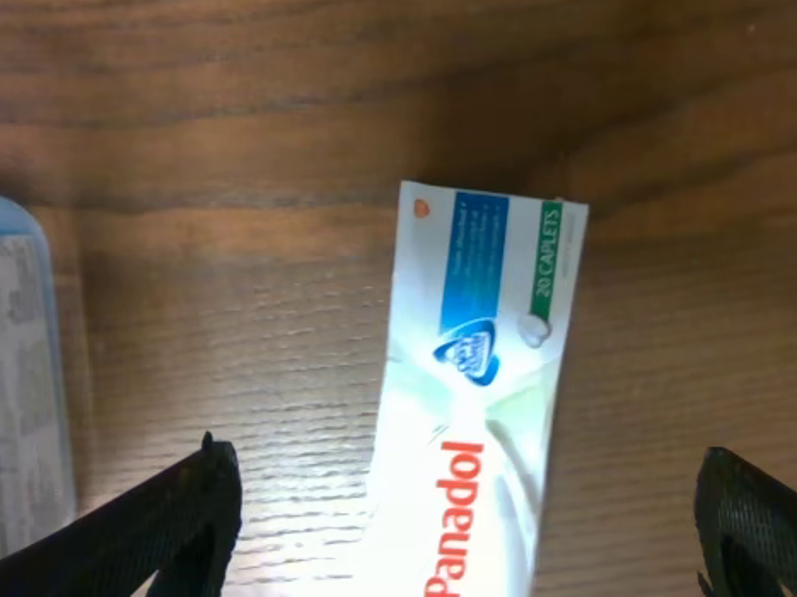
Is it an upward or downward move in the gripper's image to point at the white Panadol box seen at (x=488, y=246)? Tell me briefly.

Direction: up.

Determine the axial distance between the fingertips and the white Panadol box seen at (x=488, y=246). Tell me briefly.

Roughly 66 millimetres ahead of the tips.

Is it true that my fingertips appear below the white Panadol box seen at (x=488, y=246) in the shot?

Yes.

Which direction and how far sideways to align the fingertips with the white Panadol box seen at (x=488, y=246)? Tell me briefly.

Approximately 6 millimetres right.

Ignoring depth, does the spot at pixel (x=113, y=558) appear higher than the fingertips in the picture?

No.

